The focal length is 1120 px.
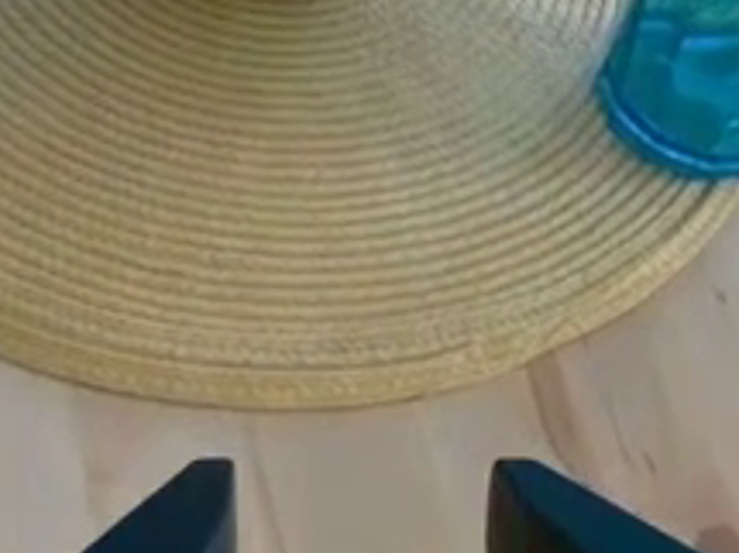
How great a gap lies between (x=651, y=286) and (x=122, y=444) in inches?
6.22

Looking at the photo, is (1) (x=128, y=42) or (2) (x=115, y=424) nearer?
(2) (x=115, y=424)

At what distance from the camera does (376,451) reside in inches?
11.34

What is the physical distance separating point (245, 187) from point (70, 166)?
0.164 feet

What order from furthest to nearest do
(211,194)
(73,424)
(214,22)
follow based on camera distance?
(214,22) → (211,194) → (73,424)

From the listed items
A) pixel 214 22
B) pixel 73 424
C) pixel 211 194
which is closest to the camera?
pixel 73 424

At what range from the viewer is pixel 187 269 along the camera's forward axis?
30.2cm

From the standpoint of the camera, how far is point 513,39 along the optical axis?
36.7cm

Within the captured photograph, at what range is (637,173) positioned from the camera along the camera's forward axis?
13.77 inches

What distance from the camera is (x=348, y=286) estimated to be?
310 mm

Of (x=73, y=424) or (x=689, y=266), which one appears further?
(x=689, y=266)

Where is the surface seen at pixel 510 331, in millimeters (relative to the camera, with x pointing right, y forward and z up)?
(38, 313, -15)

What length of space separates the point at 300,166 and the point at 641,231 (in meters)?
0.103

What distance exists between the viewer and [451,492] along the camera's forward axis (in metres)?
0.287

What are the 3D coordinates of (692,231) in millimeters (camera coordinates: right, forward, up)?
(96, 344, 13)

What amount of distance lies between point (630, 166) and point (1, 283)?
0.625 feet

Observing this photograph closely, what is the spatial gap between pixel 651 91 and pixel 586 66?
3.7 centimetres

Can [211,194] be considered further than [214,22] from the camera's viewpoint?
No

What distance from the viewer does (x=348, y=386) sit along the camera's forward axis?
29.5 centimetres

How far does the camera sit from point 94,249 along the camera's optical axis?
30.0cm

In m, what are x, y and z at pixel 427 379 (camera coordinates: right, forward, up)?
(0.015, 0.300, -0.028)

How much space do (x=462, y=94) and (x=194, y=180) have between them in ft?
0.296

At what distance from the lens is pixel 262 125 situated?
13.04 inches
